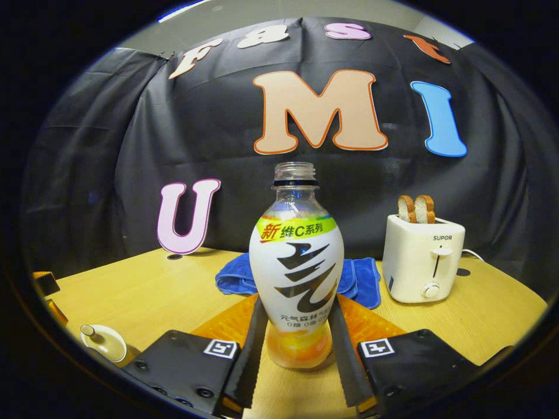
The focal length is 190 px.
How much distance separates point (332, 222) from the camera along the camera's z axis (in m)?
0.106

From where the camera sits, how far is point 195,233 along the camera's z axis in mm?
615

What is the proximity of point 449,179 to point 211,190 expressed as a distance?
774mm

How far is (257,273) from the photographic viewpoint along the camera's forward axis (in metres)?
0.103

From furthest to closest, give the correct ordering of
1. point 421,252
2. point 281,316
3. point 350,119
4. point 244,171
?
point 244,171 → point 350,119 → point 421,252 → point 281,316

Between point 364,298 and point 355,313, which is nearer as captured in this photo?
point 355,313

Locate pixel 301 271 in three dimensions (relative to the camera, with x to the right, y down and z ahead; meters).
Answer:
(0.011, 0.036, 0.090)

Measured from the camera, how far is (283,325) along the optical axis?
0.342 ft

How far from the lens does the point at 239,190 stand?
0.610 m

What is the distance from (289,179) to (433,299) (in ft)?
1.186

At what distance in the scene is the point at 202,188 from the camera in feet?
2.060

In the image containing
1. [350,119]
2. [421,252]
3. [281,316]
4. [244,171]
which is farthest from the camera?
[244,171]

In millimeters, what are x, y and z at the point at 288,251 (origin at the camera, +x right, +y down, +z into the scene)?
(4, 24, 91)

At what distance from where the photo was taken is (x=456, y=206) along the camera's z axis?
0.377 m

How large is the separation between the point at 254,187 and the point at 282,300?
526 mm

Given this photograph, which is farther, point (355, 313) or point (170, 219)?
point (170, 219)

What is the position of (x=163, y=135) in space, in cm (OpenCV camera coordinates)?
(-55.7, -39.3, 68.7)

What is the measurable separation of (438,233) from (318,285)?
261 mm

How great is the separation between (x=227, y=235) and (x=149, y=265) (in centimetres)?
32.8

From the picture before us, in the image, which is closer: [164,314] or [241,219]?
[164,314]

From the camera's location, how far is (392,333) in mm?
66

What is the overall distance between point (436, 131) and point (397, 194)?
275 millimetres

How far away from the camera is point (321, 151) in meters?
0.512
